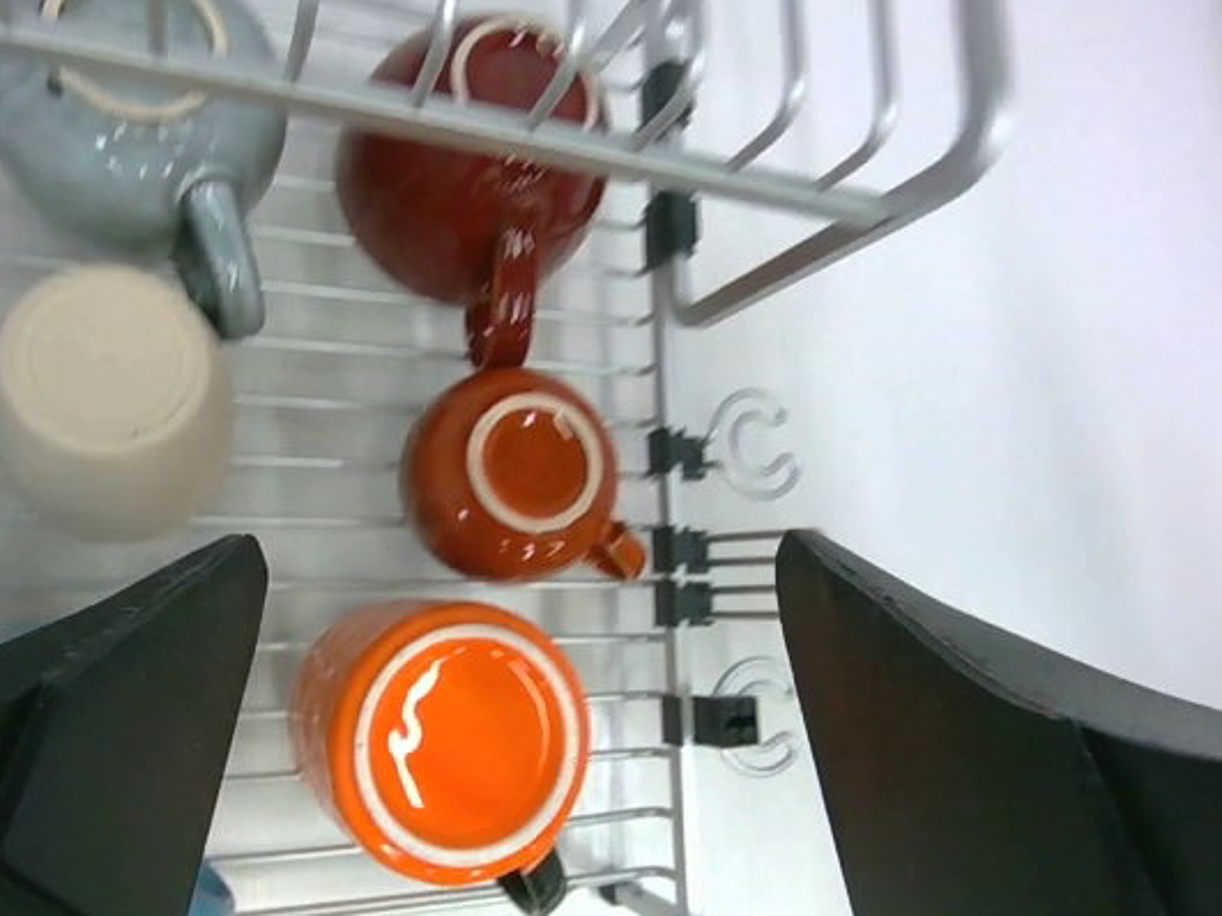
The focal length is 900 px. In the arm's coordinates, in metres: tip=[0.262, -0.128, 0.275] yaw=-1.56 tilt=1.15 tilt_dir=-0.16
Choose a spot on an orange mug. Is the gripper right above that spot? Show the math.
Orange mug: pixel (440, 728)
Where the gripper would land: (306, 623)
Error right in the image ≈ 0.024 m
Error up in the image ≈ -0.036 m
Image right, in the arm's axes = (cos(yaw), sin(yaw)) = (cos(-1.56), sin(-1.56)) = (0.011, -1.000)
Image up, in the arm's axes = (-sin(yaw), cos(yaw)) = (1.000, 0.011)
Move = error right * image right + error up * image up = 0.024 * (0.011, -1.000) + (-0.036) * (1.000, 0.011) = (-0.036, -0.024) m
Target = tip + move = (0.262, -0.128) + (-0.036, -0.024) = (0.226, -0.152) m
Length of the move = sqrt((-0.036)^2 + (-0.024)^2) = 0.043 m
Lined up (within 0.02 m)? 0.043 >= 0.02, so no
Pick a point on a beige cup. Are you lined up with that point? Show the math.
Beige cup: pixel (109, 380)
Where the gripper would land: (306, 623)
Error right in the image ≈ -0.074 m
Error up in the image ≈ 0.053 m
Image right, in the arm's axes = (cos(yaw), sin(yaw)) = (cos(-1.56), sin(-1.56)) = (0.011, -1.000)
Image up, in the arm's axes = (-sin(yaw), cos(yaw)) = (1.000, 0.011)
Move = error right * image right + error up * image up = -0.074 * (0.011, -1.000) + 0.053 * (1.000, 0.011) = (0.052, 0.075) m
Target = tip + move = (0.262, -0.128) + (0.052, 0.075) = (0.314, -0.053) m
Length of the move = sqrt(0.052^2 + 0.075^2) = 0.091 m
Lined up (within 0.02 m)? 0.091 >= 0.02, so no
